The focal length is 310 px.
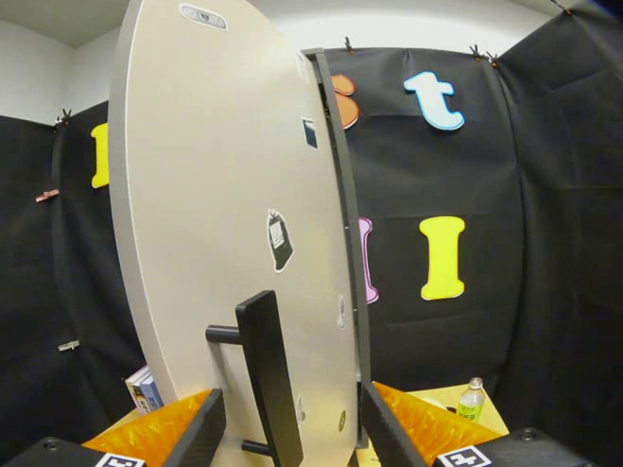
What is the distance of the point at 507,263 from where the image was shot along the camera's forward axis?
851 millimetres

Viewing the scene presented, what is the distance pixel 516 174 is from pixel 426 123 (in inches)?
13.62

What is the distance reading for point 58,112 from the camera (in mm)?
938

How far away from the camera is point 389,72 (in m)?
0.86

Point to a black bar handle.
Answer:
(269, 384)

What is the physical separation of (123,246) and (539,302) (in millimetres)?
1060

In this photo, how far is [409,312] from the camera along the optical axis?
2.926ft

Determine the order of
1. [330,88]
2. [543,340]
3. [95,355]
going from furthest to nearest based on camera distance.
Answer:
1. [95,355]
2. [543,340]
3. [330,88]

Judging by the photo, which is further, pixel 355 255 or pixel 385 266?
pixel 385 266

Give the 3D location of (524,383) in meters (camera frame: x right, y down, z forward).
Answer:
(0.753, 0.554, 0.754)

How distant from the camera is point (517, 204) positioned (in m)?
0.83

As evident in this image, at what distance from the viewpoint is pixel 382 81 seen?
85.9cm

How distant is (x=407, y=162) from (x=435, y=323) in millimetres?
572

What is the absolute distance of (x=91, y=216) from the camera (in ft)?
2.96

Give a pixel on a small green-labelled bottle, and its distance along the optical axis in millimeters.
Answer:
(472,400), 471 millimeters

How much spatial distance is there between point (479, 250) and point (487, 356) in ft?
1.42

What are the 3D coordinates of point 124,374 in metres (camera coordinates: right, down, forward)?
(-0.695, 0.591, 0.885)

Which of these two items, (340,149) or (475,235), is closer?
(340,149)

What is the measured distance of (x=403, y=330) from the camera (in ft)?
2.94
